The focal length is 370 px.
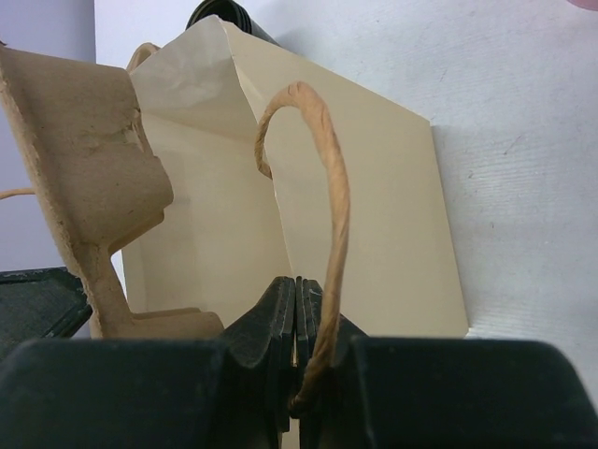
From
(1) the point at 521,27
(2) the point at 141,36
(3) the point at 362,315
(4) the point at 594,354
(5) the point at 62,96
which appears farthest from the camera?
(2) the point at 141,36

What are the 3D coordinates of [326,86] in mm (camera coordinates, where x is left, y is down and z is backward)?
(-18, -83, -224)

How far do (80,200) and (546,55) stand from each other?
383 mm

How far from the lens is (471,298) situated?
0.36m

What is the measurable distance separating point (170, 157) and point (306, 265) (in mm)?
135

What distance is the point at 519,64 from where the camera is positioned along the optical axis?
33.4cm

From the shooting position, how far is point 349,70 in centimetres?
42.9

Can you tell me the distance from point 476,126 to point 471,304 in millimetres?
173

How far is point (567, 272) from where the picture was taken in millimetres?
314

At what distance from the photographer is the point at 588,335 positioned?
306 millimetres

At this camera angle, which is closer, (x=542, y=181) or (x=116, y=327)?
(x=116, y=327)

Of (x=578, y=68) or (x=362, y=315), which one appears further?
(x=578, y=68)

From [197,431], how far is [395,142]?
0.29m

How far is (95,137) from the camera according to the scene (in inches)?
4.93

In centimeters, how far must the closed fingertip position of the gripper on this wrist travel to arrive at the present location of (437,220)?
23.0

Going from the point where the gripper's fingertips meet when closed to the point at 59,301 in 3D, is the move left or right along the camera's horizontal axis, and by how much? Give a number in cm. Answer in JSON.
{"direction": "left", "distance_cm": 8.2}

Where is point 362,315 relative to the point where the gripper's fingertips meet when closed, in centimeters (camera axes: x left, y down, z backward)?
(-4.0, 3.5, -6.3)

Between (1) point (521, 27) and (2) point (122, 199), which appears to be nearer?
(2) point (122, 199)

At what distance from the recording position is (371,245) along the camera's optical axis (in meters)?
0.23

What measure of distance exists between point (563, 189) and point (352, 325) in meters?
0.32

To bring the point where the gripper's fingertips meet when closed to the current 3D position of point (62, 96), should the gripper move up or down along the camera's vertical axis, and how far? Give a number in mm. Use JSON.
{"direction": "up", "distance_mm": 59}

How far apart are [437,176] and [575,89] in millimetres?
131

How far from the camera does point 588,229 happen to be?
30.7 cm

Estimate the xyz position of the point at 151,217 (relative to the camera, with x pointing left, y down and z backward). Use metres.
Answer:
(0.056, -0.002, -0.141)

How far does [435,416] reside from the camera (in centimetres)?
2.9

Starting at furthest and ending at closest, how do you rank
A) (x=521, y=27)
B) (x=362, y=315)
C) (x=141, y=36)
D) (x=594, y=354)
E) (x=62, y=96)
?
1. (x=141, y=36)
2. (x=521, y=27)
3. (x=594, y=354)
4. (x=362, y=315)
5. (x=62, y=96)

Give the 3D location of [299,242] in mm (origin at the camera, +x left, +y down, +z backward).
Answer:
(-1, 8, -160)
